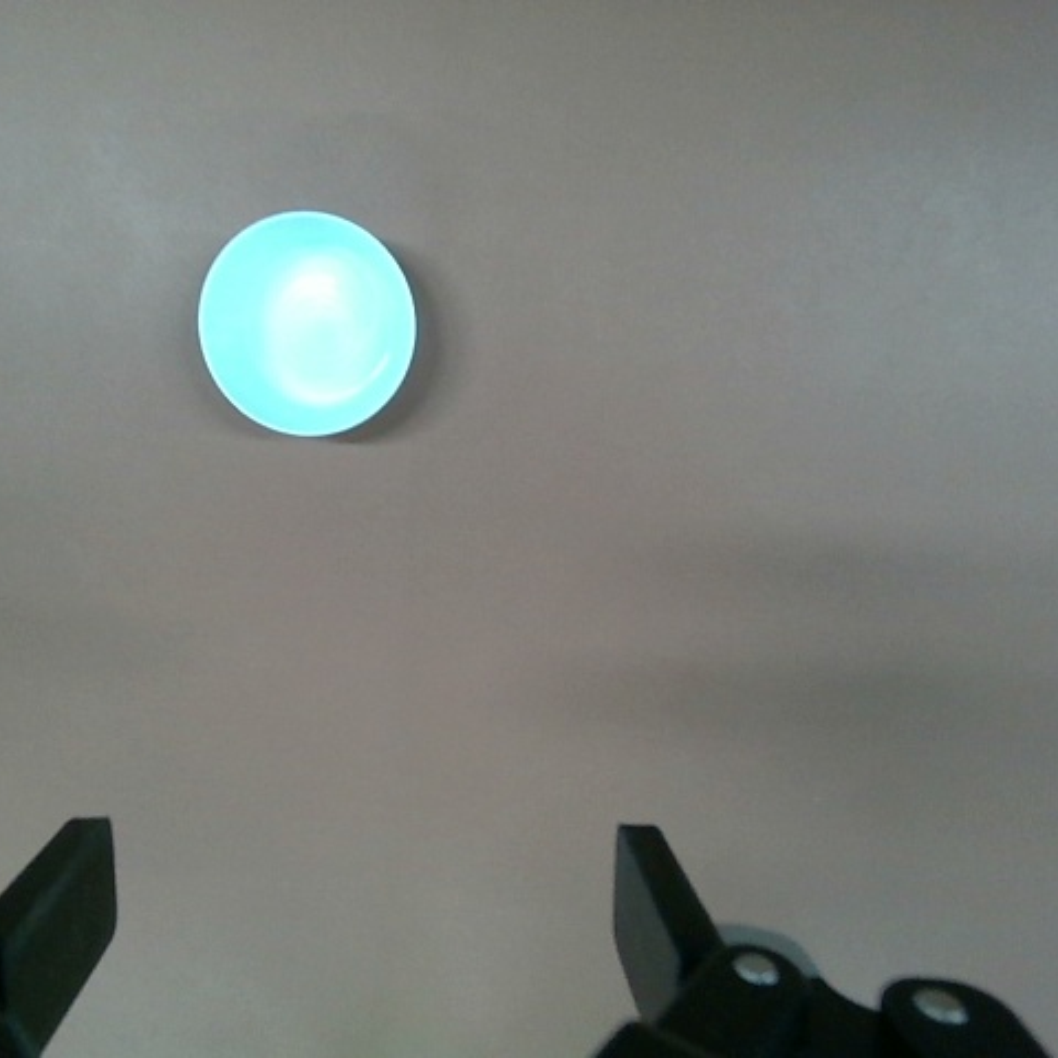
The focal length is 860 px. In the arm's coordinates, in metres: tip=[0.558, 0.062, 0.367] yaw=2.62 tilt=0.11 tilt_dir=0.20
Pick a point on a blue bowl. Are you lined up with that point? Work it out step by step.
Blue bowl: pixel (307, 325)
Spot straight below the gripper: (453, 519)
Gap right in the picture: about -0.083 m
Gap up in the picture: about 0.116 m
Picture right, in the arm's axes = (cos(yaw), sin(yaw)) = (cos(2.62), sin(2.62)) = (-0.867, 0.498)
Picture up, in the arm's axes = (-sin(yaw), cos(yaw)) = (-0.498, -0.867)
Move = gap right * picture right + gap up * picture up = -0.083 * (-0.867, 0.498) + 0.116 * (-0.498, -0.867) = (0.014, -0.142) m
New position = tip + move = (0.558, 0.062) + (0.014, -0.142) = (0.572, -0.080) m
Distance to move = sqrt(0.014^2 + (-0.142)^2) = 0.143 m
Lined up (within 0.02 m)? 0.143 >= 0.02, so no
